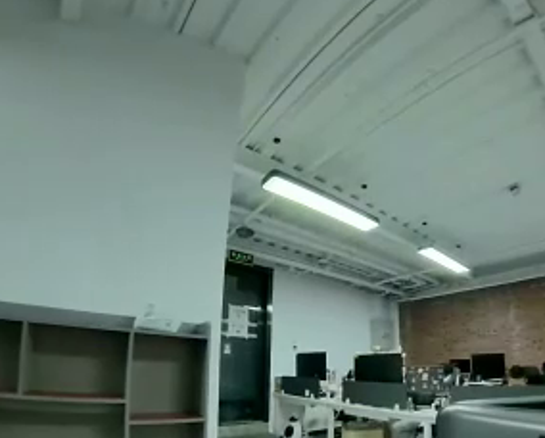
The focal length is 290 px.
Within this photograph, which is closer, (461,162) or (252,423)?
(461,162)

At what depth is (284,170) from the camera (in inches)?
103.83

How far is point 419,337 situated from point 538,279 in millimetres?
2343

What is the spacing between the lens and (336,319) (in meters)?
4.535

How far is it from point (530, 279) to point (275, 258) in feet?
13.633

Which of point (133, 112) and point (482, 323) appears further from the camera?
point (482, 323)

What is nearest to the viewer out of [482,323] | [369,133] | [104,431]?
[104,431]

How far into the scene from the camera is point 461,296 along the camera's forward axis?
450.3 centimetres

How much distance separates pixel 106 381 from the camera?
2.476 feet

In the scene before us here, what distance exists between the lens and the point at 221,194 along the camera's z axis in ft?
4.237

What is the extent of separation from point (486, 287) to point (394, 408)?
134.96 inches

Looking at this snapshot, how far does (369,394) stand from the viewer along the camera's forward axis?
233.7cm

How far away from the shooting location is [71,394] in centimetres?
65.1

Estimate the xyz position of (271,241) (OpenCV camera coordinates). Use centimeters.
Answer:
(-1.3, 29.9, 405.2)

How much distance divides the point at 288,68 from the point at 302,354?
3161mm

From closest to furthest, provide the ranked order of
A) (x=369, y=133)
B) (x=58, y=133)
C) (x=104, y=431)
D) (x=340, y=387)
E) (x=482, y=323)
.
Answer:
(x=104, y=431)
(x=58, y=133)
(x=369, y=133)
(x=340, y=387)
(x=482, y=323)

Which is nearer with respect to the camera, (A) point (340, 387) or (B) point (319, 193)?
(B) point (319, 193)

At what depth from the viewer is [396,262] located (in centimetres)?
432.0

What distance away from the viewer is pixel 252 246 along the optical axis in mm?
3950

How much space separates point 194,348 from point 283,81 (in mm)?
1690

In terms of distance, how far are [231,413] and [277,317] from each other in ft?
5.062

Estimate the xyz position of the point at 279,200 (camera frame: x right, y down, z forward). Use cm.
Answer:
(6.9, -18.9, 306.7)

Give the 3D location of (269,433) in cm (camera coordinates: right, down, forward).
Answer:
(-5.3, 287.9, 319.8)
